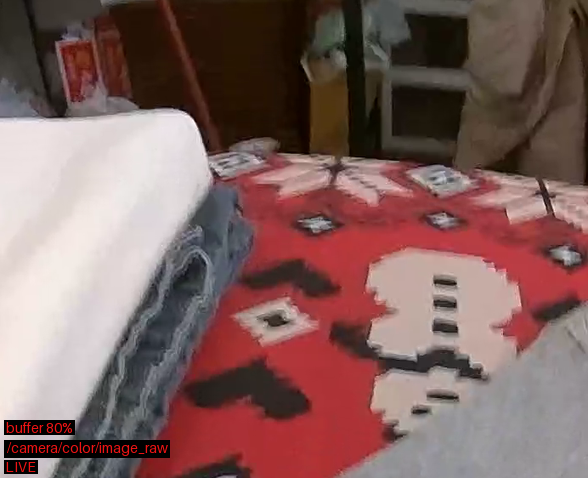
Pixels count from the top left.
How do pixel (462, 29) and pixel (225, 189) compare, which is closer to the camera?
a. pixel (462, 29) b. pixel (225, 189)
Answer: b. pixel (225, 189)
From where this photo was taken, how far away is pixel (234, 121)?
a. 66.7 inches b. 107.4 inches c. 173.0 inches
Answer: a. 66.7 inches
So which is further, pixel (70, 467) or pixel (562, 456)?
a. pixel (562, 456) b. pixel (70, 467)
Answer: a. pixel (562, 456)
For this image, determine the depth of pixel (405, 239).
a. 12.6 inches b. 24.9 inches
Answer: a. 12.6 inches
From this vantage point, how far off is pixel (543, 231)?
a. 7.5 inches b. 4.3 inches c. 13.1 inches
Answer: c. 13.1 inches
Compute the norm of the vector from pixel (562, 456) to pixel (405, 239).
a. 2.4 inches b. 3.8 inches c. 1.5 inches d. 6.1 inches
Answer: d. 6.1 inches
